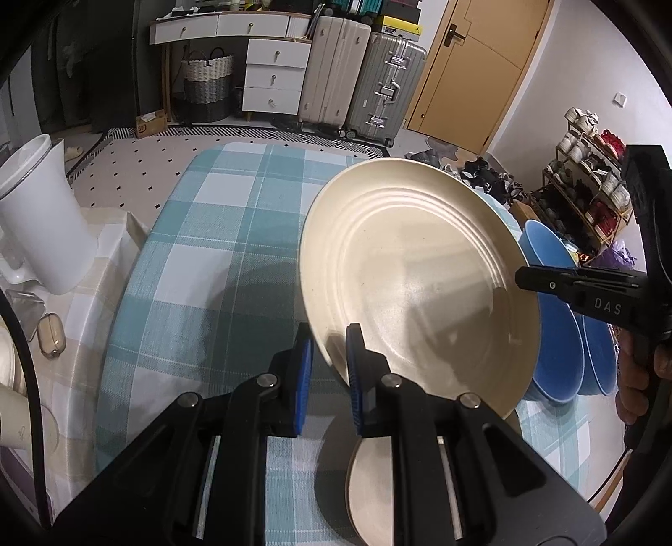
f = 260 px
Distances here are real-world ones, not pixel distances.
The spot at (380, 121) and the spot at (190, 191) sit about 160.8 cm from each other.
In camera coordinates, the spot at (354, 224) has a depth of 16.9 cm.
The distance between the lens and the spot at (283, 248) is 34.1 cm.
